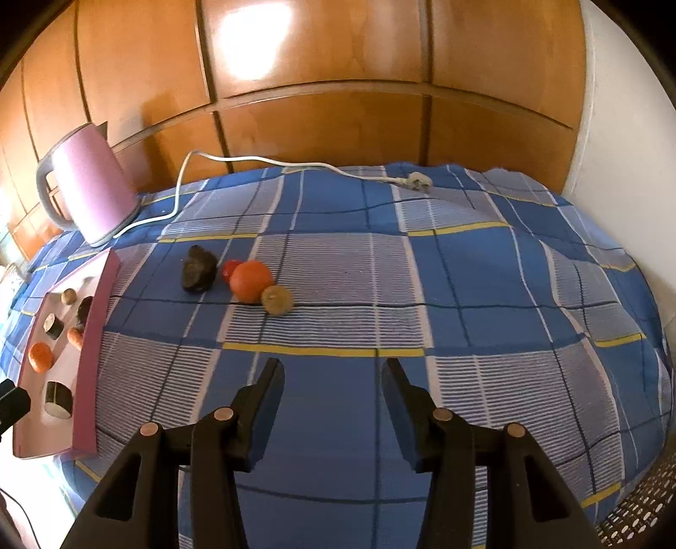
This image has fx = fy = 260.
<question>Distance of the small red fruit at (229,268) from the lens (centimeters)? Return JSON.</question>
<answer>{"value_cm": 24.0}</answer>
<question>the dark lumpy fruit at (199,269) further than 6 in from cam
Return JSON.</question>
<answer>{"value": true}</answer>
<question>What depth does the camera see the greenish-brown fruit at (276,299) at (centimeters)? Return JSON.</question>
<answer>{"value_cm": 20.8}</answer>
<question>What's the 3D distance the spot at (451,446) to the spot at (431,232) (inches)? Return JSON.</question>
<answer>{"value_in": 10.4}</answer>
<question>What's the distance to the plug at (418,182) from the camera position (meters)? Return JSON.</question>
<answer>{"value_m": 0.339}</answer>
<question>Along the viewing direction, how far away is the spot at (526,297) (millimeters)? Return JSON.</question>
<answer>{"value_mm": 214}</answer>
